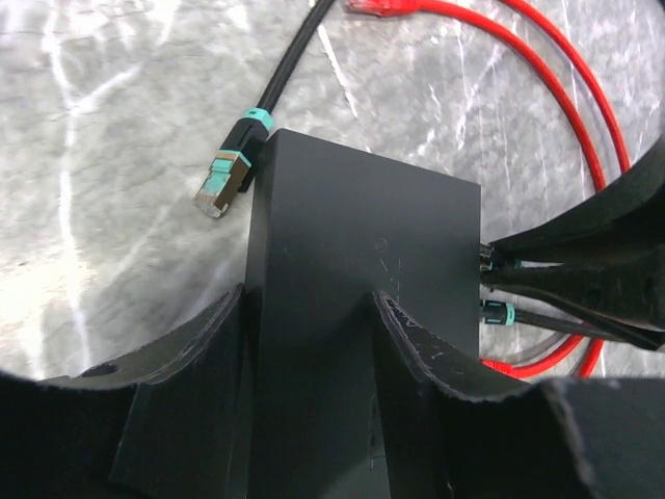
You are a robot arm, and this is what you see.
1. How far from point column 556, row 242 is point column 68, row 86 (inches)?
7.4 in.
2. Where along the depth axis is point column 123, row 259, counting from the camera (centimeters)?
13.8 cm.
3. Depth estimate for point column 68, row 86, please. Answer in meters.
0.136 m.
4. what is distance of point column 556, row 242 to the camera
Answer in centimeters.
16.2 cm.
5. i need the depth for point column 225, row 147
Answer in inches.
5.9 in.
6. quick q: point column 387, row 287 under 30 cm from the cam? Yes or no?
Yes.
